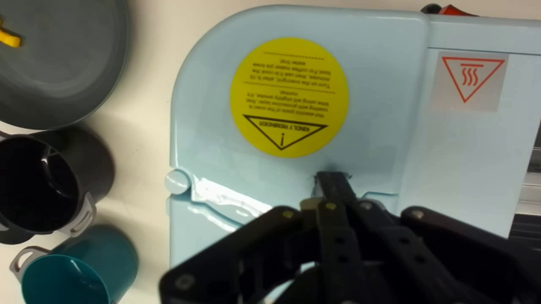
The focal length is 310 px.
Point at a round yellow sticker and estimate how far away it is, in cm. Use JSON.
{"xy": [289, 97], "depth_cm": 17.1}
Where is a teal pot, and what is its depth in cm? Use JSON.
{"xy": [68, 274], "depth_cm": 43.8}
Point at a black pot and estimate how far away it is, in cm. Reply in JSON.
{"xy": [38, 182], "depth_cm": 40.9}
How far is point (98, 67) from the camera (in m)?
0.381
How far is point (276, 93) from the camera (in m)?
0.171
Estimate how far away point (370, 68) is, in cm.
16.4
